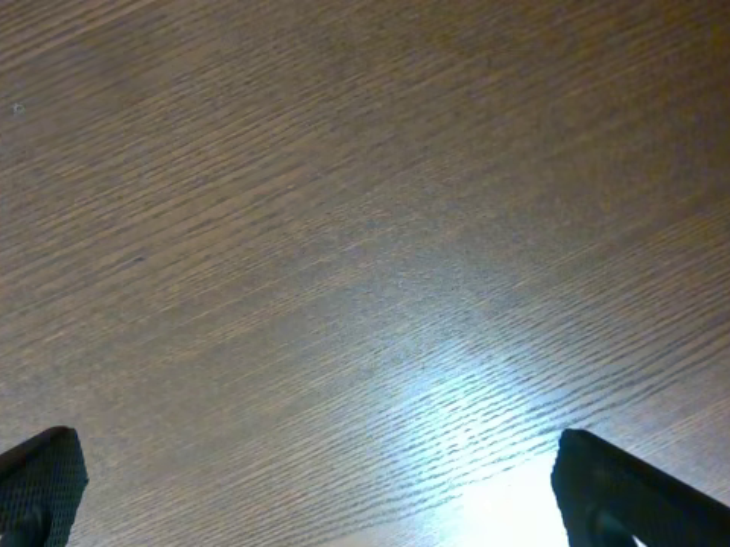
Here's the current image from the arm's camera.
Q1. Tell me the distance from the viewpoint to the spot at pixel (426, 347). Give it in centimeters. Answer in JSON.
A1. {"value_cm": 24.8}

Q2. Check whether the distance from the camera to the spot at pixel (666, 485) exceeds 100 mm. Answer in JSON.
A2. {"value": false}

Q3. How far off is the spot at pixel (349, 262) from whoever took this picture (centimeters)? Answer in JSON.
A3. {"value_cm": 23.0}

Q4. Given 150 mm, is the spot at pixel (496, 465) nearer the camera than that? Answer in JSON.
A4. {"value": false}

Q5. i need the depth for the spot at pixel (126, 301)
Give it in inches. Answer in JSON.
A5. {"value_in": 8.2}

